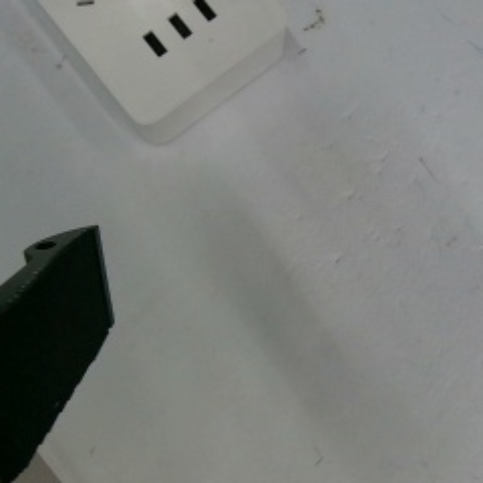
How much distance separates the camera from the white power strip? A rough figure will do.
19 cm
